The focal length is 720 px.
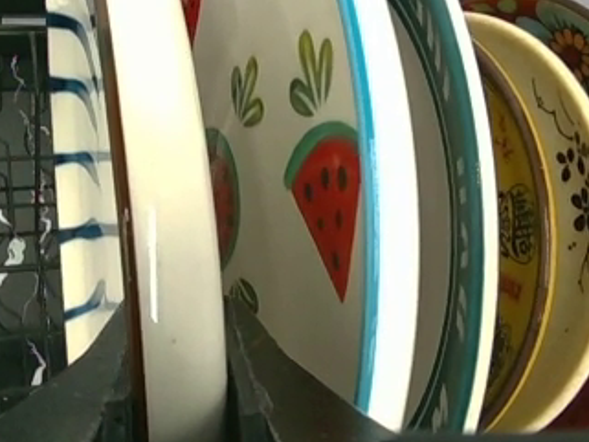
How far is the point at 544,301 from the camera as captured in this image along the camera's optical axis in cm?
19.7

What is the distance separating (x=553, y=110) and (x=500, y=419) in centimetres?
8.8

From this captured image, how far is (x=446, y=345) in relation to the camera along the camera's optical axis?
0.125 meters

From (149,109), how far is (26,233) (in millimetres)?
417

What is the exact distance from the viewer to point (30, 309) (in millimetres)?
462

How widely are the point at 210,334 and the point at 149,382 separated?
0.034 ft

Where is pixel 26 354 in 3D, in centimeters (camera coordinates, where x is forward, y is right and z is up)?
(44.8, -17.4, -8.7)

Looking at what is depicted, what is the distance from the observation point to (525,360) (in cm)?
19.9

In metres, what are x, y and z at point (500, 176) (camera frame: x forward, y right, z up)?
(0.213, 0.057, 0.012)

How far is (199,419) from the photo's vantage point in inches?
3.75

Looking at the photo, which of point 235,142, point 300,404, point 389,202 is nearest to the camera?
point 300,404

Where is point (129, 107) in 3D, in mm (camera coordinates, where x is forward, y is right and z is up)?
(95, -22, 15)

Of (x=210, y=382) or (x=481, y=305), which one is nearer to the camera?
(x=210, y=382)

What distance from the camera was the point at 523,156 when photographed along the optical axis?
0.206 meters

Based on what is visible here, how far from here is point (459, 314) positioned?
0.406 feet

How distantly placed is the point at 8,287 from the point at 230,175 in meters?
0.327

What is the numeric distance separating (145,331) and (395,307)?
3.9cm

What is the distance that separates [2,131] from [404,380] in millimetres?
464

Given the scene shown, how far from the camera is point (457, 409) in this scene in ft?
0.409

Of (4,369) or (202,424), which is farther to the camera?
(4,369)

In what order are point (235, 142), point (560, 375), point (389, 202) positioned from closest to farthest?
point (389, 202) → point (235, 142) → point (560, 375)

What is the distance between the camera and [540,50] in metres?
0.215

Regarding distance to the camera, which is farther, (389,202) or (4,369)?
(4,369)
